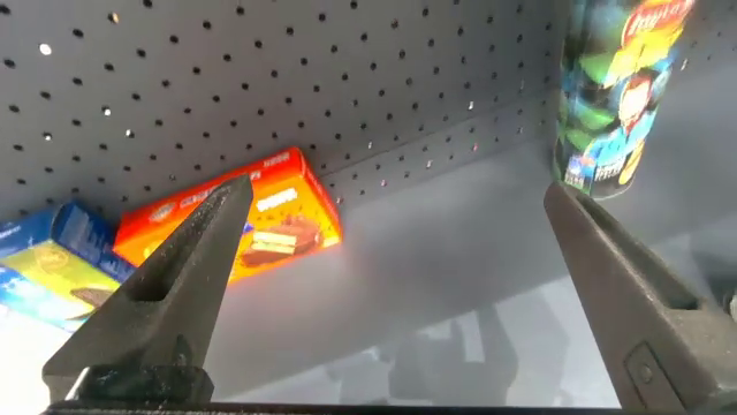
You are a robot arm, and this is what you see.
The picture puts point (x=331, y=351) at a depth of 31.2 cm.
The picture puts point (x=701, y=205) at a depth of 32.1 cm.
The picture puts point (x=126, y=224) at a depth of 33.1 cm.
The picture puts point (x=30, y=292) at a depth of 29.6 cm.
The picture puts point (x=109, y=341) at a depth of 7.0 cm.
